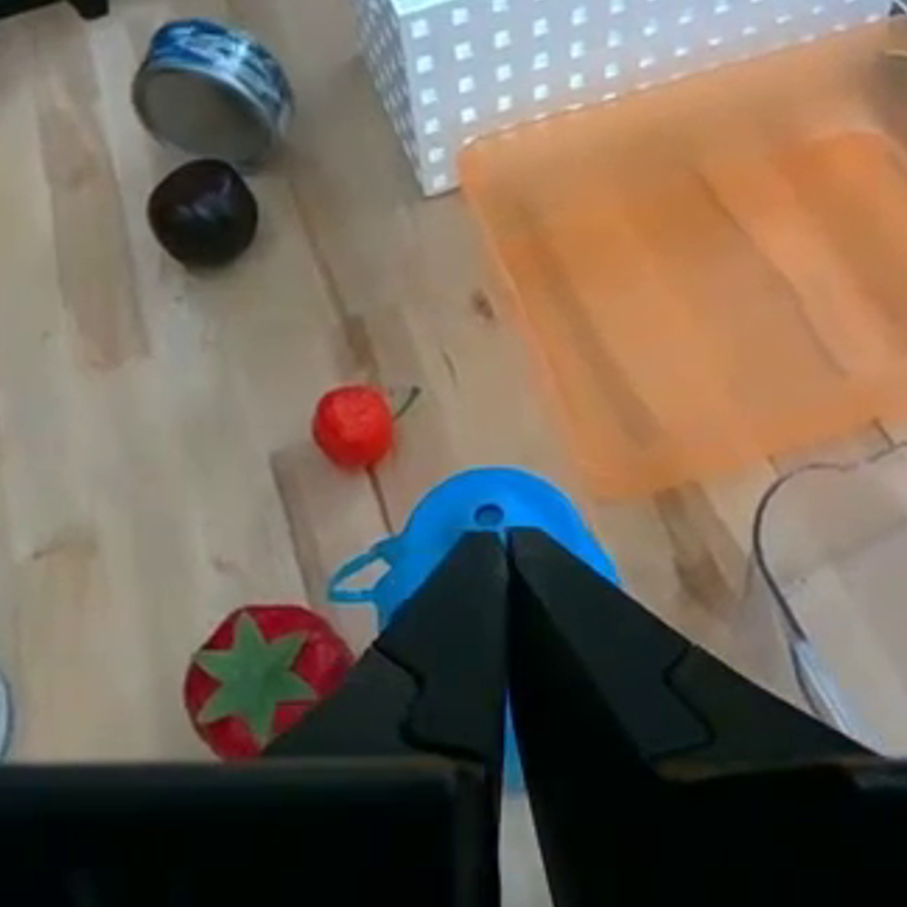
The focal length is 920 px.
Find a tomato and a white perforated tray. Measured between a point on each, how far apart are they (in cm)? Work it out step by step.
Tomato: pixel (272, 664), depth ≈ 33.6 cm
White perforated tray: pixel (527, 20), depth ≈ 43.5 cm
Offset across the image ≈ 30.0 cm
Depth offset = 43.5 - 33.6 = 9.9 cm
Straight-line distance = √(offset across the image² + depth offset²) = √(30.0² + 9.9²) = 31.6 cm
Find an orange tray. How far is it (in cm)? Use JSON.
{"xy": [807, 250], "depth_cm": 47.3}
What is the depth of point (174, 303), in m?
0.500
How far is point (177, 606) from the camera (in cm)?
41.5
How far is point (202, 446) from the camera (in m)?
0.454
